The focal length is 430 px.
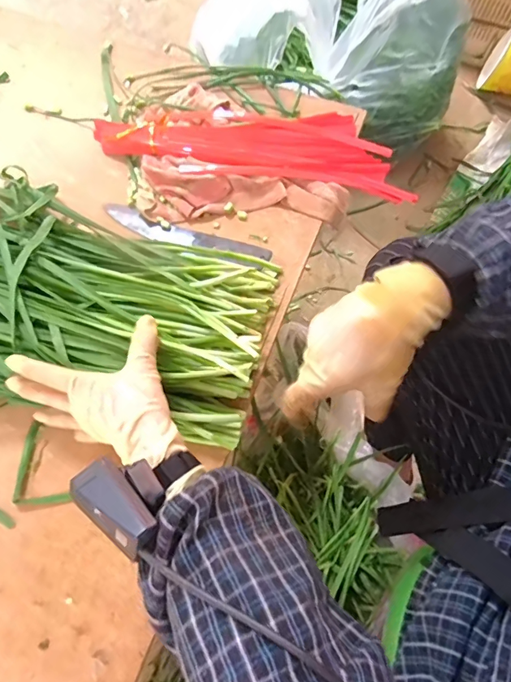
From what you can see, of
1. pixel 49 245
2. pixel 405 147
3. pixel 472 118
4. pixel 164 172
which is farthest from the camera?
pixel 472 118

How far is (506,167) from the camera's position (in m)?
0.970

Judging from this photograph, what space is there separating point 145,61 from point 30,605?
0.696 metres

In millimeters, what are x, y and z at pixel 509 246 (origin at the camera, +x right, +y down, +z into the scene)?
(167, -62, 285)

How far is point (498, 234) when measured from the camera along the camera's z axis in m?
0.290

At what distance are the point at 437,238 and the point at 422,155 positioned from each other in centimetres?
80.7

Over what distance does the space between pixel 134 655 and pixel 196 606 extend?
0.646ft

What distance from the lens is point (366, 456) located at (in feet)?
2.216

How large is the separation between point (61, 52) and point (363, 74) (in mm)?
569

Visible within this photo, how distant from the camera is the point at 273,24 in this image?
0.757 metres

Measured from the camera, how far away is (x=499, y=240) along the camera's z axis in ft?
0.944

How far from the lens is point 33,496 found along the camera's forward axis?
439 mm

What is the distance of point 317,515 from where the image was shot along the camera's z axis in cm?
67.4

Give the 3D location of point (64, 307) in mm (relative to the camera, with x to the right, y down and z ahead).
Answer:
(-188, -33, 427)

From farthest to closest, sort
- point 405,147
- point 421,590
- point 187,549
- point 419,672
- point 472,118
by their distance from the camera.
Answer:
point 472,118
point 405,147
point 421,590
point 419,672
point 187,549

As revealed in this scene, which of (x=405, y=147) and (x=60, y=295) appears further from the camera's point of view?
(x=405, y=147)

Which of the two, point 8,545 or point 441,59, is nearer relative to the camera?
point 8,545

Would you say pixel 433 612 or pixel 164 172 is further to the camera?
pixel 164 172

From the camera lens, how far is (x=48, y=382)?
38.6 cm

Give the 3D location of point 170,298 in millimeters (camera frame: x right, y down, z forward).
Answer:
(-86, -42, 439)

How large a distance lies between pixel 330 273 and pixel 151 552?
0.769 meters

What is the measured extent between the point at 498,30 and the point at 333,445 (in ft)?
3.638

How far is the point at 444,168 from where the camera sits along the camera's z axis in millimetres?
1010
